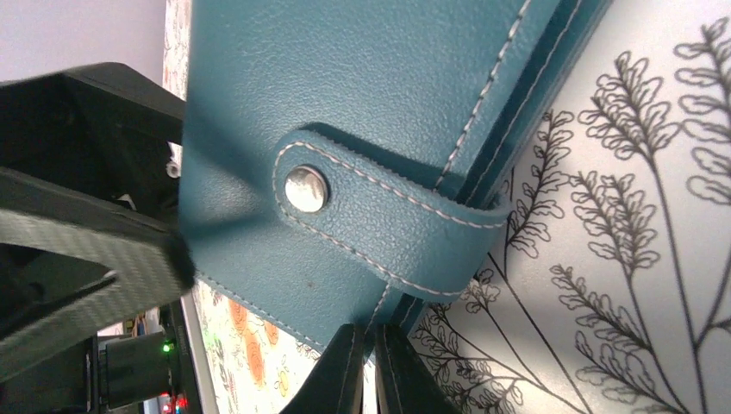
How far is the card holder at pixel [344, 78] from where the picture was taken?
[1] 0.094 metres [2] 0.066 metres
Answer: 2
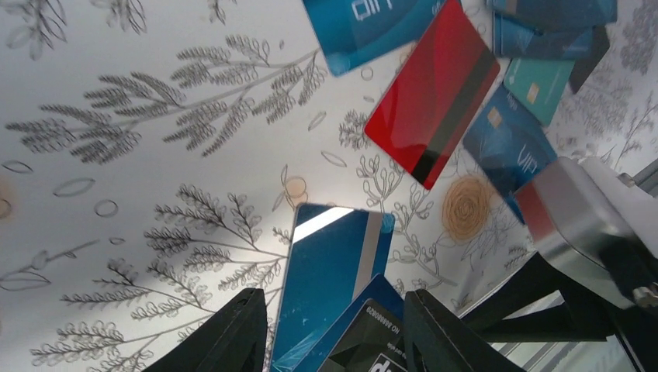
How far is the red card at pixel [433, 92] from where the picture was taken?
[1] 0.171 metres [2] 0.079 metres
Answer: 1
